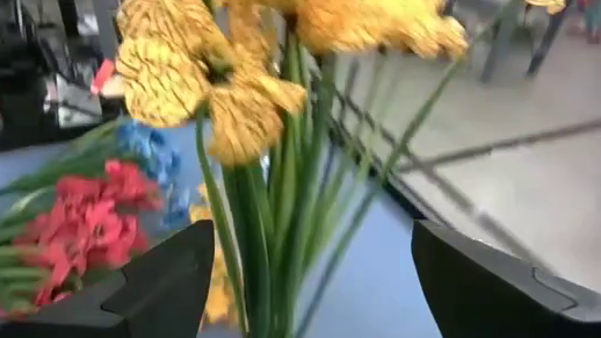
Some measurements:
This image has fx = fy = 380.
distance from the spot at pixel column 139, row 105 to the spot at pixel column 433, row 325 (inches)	11.8
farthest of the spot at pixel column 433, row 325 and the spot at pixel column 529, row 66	spot at pixel column 529, row 66
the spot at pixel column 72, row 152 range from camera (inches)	15.1
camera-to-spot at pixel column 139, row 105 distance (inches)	3.4
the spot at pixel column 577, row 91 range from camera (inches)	116.1
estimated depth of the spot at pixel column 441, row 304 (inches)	3.6
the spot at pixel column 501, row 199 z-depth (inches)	71.7
